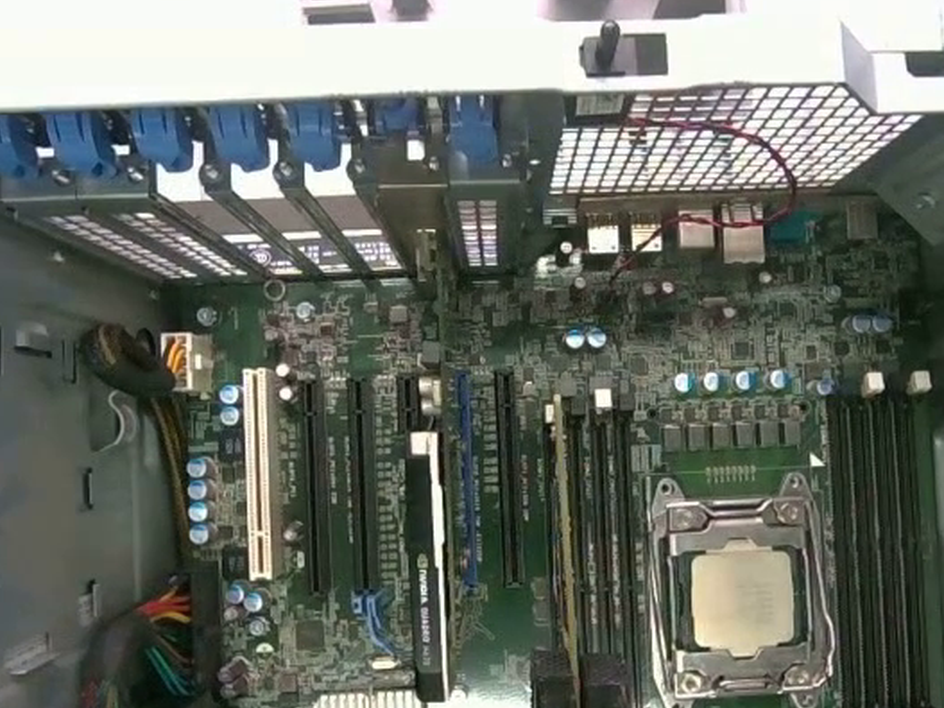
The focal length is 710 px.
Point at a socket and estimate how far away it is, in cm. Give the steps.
Location: (740, 590)
Endpoints: (727, 497), (748, 693)
Size in the image = √((748 - 727)² + (693 - 497)²) = 197 px
Physical size ≈ 8.3 cm
Depth = focal length × physical size / size in the image = 710 × 8.3 / 197 = 29.9 cm
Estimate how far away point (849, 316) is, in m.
0.309
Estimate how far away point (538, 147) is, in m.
0.212
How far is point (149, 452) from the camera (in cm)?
28.4
